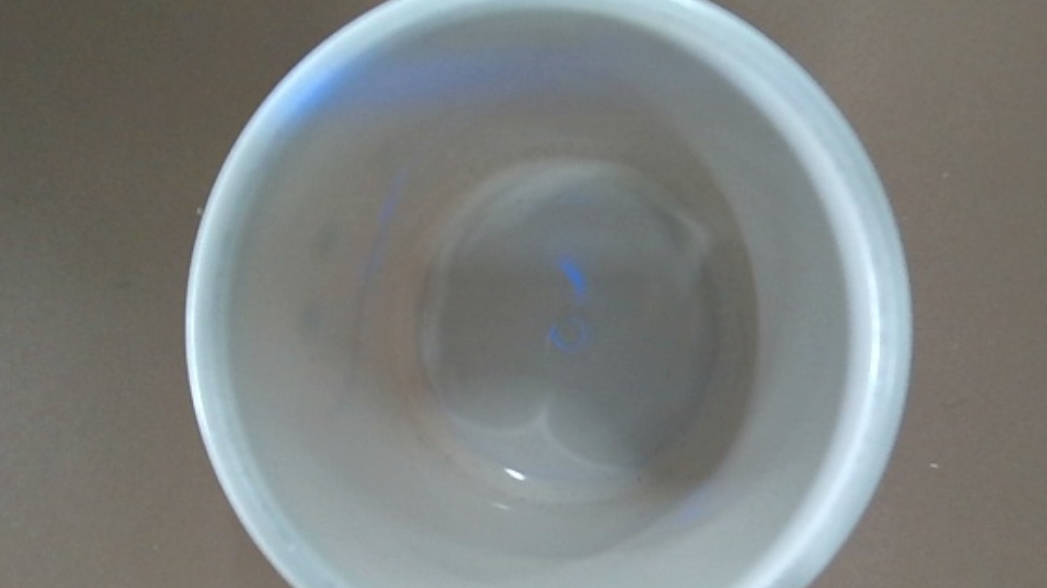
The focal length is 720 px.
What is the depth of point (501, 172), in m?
0.16
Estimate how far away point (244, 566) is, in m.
0.19
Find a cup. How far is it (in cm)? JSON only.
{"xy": [549, 304], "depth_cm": 17.6}
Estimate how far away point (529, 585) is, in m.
0.12
